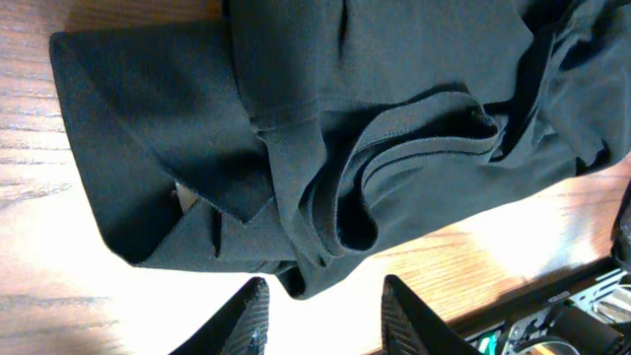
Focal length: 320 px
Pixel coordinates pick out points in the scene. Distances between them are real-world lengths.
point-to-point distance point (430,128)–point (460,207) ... 4 inches
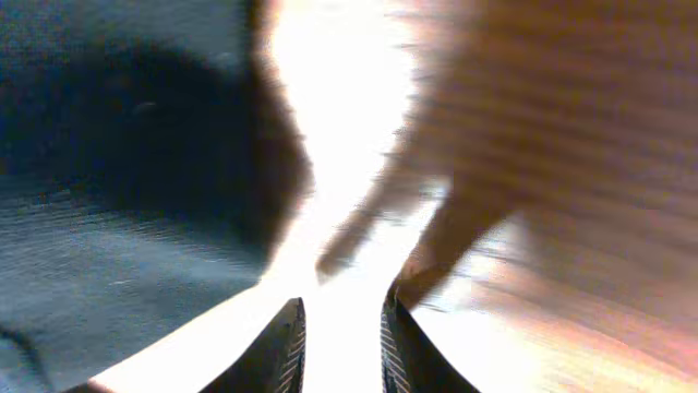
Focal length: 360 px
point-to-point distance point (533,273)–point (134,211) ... 4 inches
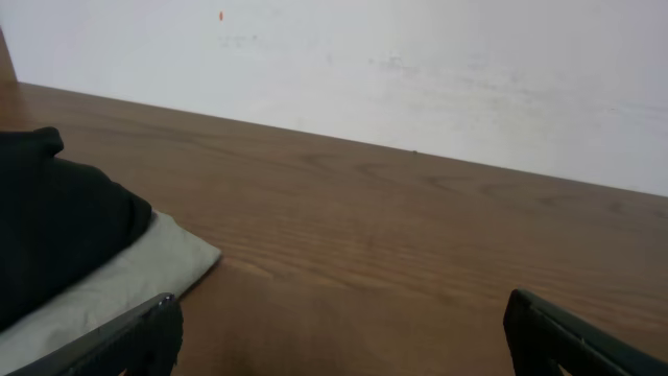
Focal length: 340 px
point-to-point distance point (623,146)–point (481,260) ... 18 inches
